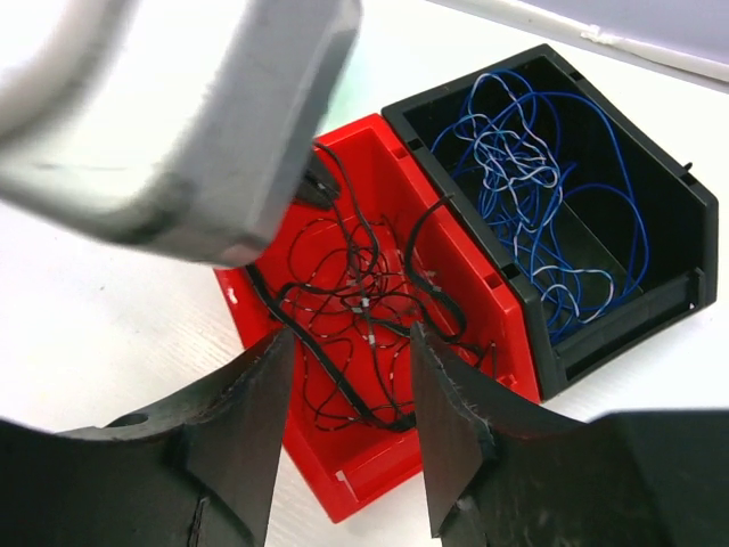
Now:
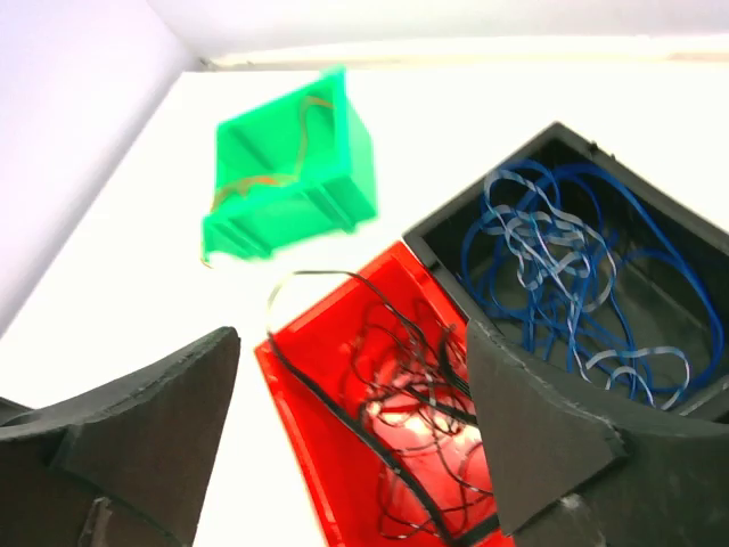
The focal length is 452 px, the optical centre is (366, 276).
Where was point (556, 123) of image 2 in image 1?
[545, 44]
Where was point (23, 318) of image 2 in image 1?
out of view
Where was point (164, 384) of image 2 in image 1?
on the gripper
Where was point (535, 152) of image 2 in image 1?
[522, 64]
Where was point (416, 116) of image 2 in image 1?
[377, 26]
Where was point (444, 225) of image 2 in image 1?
[425, 110]
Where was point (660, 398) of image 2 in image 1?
[584, 314]
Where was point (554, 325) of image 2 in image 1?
[500, 240]
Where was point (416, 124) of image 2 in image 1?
[376, 33]
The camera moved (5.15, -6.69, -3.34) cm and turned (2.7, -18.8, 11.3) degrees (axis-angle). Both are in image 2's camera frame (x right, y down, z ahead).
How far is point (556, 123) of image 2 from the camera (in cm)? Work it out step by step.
Match in image 1: (545, 44)
Lens distortion: small
Without the rotation = (545, 44) rotated by (-2.7, 18.8, -11.3) degrees = (680, -22)
Disparity in y = -22 - 123 = -145 px
Pixels from centre = -22 - 276 = -298 px
Depth = (focal length × move down - pixels from centre × move ahead) / disparity = (452 × (-6.69) - (-298) × (-3.34)) / (-145) = (-3023.88 - 995.32) / (-145) = -4019.2 / (-145) = 27.7 cm
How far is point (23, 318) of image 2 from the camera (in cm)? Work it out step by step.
Match in image 1: out of view, so can't triangulate
Depth ≈ 57.7 cm
